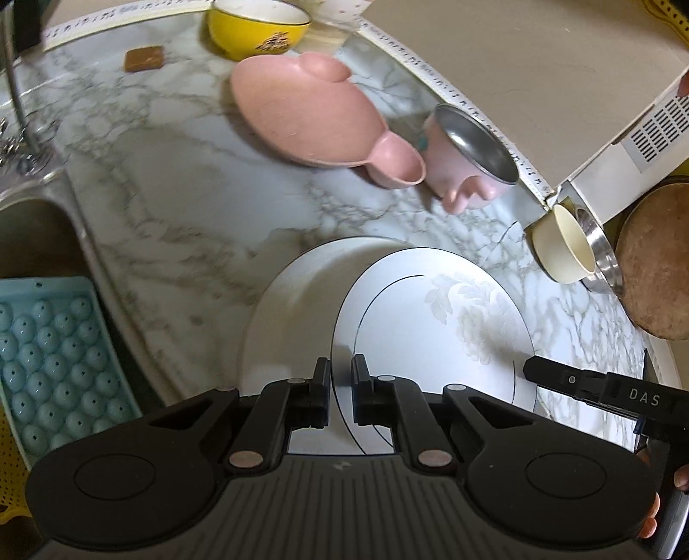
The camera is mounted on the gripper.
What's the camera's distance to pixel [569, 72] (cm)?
24.8 centimeters.
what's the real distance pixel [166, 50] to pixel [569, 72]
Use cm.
50.1 centimeters.
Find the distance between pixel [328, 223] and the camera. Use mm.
260 millimeters.
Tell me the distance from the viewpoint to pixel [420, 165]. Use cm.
30.2 centimeters.
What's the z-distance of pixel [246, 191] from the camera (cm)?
24.2 centimeters.
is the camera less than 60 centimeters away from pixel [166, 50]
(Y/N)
Y.
